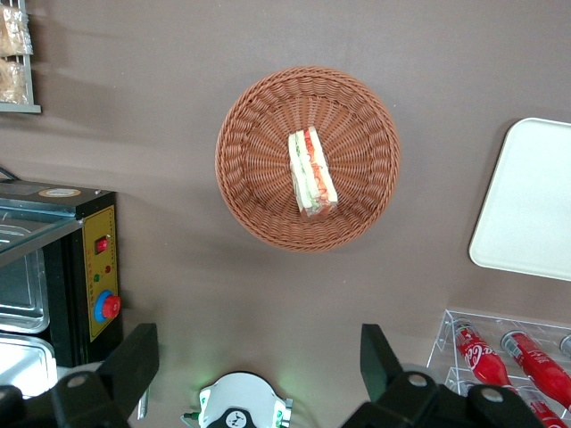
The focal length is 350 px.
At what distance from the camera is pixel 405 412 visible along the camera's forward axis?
8.9 cm

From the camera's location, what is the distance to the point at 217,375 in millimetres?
745

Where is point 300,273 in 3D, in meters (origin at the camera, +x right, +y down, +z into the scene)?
(0.023, 0.104, 0.663)

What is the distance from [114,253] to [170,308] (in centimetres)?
15.5

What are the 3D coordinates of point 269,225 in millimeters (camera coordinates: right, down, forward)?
(-31, 11, 604)

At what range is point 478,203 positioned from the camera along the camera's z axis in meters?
0.606

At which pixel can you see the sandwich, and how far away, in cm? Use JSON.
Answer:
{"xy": [311, 174], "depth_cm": 50.4}

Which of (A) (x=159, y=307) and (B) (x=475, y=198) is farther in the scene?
(A) (x=159, y=307)

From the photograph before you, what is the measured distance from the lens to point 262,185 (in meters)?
0.607

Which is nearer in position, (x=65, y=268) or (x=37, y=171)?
(x=65, y=268)

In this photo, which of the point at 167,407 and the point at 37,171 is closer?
the point at 37,171

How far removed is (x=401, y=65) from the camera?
0.549m

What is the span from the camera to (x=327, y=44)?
1.791 feet

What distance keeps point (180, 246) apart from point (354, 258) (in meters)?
0.331

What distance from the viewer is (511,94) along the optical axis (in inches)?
21.73

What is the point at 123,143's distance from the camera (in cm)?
61.0

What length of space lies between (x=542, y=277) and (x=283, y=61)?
0.610 meters

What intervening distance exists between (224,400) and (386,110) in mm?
602

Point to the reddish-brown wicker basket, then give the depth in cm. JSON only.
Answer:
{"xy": [251, 117], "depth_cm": 56.3}
